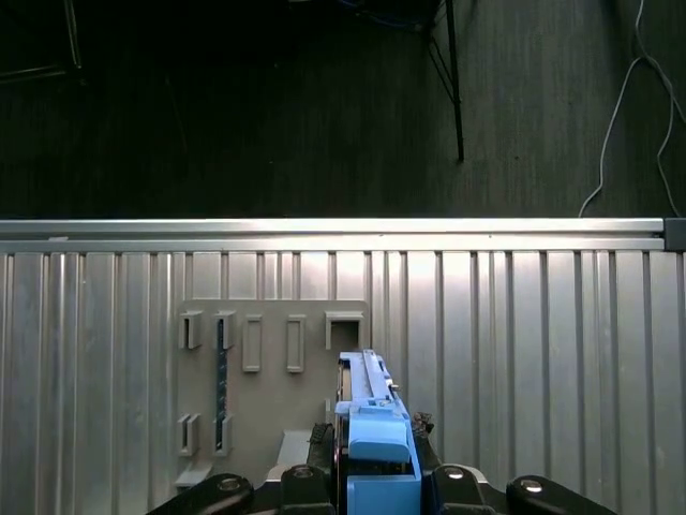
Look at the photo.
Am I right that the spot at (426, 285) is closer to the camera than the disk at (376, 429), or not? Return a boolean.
False
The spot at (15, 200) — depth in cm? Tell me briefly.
Relative to the camera, the spot at (15, 200) sits at a depth of 127.2 cm.
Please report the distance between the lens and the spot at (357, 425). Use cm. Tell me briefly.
The spot at (357, 425) has a depth from the camera of 13.0 cm.
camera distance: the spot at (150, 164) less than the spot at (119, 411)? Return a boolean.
False
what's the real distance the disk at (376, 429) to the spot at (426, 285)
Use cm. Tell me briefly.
Between the disk at (376, 429) and the spot at (426, 285), the distance is 35.3 cm.
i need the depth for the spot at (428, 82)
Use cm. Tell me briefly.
The camera is separated from the spot at (428, 82) by 126.9 cm.
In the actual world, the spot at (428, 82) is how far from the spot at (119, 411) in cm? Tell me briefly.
The Euclidean distance from the spot at (428, 82) to the spot at (119, 411) measures 118.4 cm.
